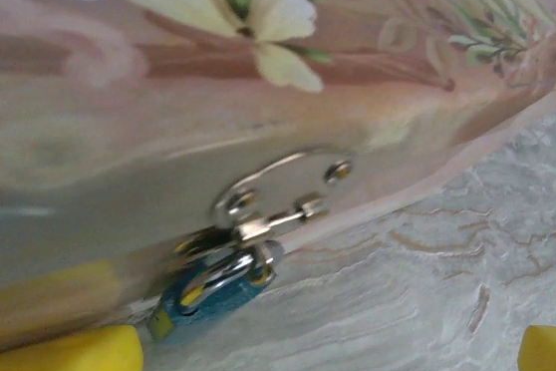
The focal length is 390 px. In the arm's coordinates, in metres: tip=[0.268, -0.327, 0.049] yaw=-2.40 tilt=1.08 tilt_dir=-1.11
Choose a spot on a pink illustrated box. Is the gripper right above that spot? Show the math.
Pink illustrated box: pixel (300, 72)
Spot straight below the gripper: (281, 367)
Offset right in the picture ≈ -0.031 m (measured in the arm's xy plane; from this camera angle, the point appears right of the landing spot)
Offset up in the picture ≈ 0.024 m
Picture right, in the arm's axes = (cos(yaw), sin(yaw)) = (cos(-2.40), sin(-2.40)) = (-0.737, -0.675)
Picture up, in the arm's axes = (-sin(yaw), cos(yaw)) = (0.675, -0.737)
Move = offset right * picture right + offset up * picture up = -0.031 * (-0.737, -0.675) + 0.024 * (0.675, -0.737) = (0.039, 0.003) m
Goal = tip + move = (0.268, -0.327) + (0.039, 0.003) = (0.307, -0.324) m
Length of the move = sqrt(0.039^2 + 0.003^2) = 0.039 m
Lined up (within 0.02 m)? 0.039 >= 0.02, so no
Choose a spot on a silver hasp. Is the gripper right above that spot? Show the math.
Silver hasp: pixel (284, 195)
Spot straight below the gripper: (281, 367)
Offset right in the picture ≈ -0.026 m
Offset up in the picture ≈ 0.014 m
Picture right, in the arm's axes = (cos(yaw), sin(yaw)) = (cos(-2.40), sin(-2.40)) = (-0.737, -0.675)
Picture up, in the arm's axes = (-sin(yaw), cos(yaw)) = (0.675, -0.737)
Move = offset right * picture right + offset up * picture up = -0.026 * (-0.737, -0.675) + 0.014 * (0.675, -0.737) = (0.029, 0.007) m
Goal = tip + move = (0.268, -0.327) + (0.029, 0.007) = (0.297, -0.320) m
Length of the move = sqrt(0.029^2 + 0.007^2) = 0.030 m
Lined up (within 0.02 m)? 0.030 >= 0.02, so no
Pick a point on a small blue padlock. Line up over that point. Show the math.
Small blue padlock: pixel (204, 295)
Spot straight below the gripper: (281, 367)
Offset right in the picture ≈ -0.031 m
Offset up in the picture ≈ 0.008 m
Picture right, in the arm's axes = (cos(yaw), sin(yaw)) = (cos(-2.40), sin(-2.40)) = (-0.737, -0.675)
Picture up, in the arm's axes = (-sin(yaw), cos(yaw)) = (0.675, -0.737)
Move = offset right * picture right + offset up * picture up = -0.031 * (-0.737, -0.675) + 0.008 * (0.675, -0.737) = (0.028, 0.015) m
Goal = tip + move = (0.268, -0.327) + (0.028, 0.015) = (0.296, -0.312) m
Length of the move = sqrt(0.028^2 + 0.015^2) = 0.032 m
Lined up before the move (within 0.02 m)? 0.032 >= 0.02, so no
